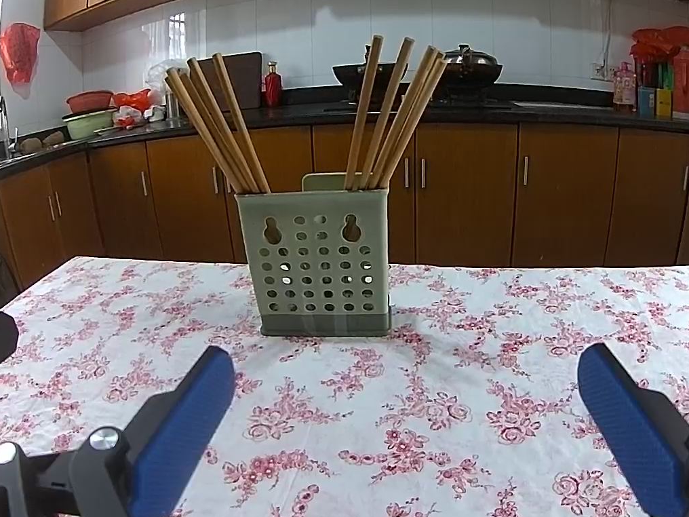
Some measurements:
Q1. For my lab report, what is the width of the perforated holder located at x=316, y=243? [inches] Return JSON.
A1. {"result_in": 5.0}

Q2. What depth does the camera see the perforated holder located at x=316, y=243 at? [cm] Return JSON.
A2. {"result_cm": 35.4}

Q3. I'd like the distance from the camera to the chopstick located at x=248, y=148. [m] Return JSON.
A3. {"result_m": 0.314}

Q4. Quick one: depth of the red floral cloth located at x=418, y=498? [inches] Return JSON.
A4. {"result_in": 8.5}

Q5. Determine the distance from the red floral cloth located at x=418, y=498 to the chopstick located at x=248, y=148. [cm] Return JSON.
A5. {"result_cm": 28.3}

